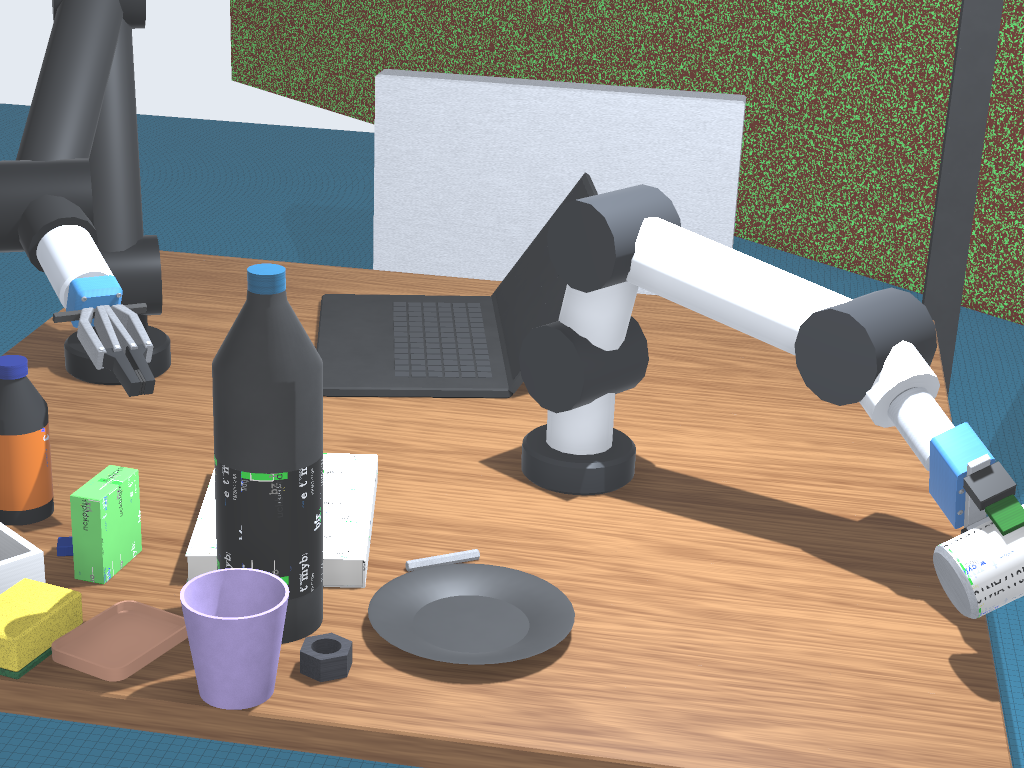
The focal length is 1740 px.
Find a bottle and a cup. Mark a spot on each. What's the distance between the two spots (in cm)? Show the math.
Bottle: at (271, 448), depth ≈ 137.1 cm
Cup: at (237, 643), depth ≈ 131.0 cm
Difference in the image plane ≈ 14.6 cm
Depth difference = 137.1 − 131.0 = 6.1 cm
Total distance = √(difference in the image plane² + depth difference²) = √(14.6² + 6.1²) = 15.8 cm
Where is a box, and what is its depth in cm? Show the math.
Position in the image: (106, 524)
Edges: (103, 470), (108, 579)
Apparent size = √((108 − 103)² + (579 − 470)²) = 109 px
True size ≈ 9.6 cm
Depth = focal length × true size ÷ apparent size = 1740 × 9.6 ÷ 109 = 153.2 cm
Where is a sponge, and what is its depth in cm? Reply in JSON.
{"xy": [34, 623], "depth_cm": 137.9}
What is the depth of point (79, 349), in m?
1.959
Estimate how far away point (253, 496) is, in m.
1.386
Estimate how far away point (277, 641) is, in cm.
133.7
